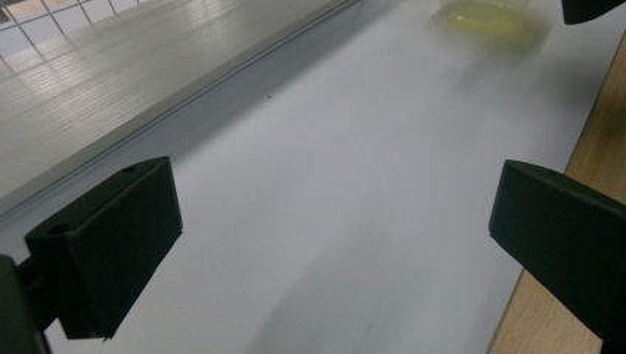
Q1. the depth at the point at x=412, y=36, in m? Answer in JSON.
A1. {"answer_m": 0.304}

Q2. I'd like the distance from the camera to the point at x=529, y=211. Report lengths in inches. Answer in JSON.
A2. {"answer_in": 2.7}

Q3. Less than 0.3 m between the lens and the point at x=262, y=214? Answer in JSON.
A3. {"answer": true}

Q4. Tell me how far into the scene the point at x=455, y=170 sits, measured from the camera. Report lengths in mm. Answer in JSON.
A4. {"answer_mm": 200}

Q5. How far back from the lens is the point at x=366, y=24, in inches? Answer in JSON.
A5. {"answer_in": 12.5}

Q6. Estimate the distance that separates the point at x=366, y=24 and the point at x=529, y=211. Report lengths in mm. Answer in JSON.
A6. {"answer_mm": 296}

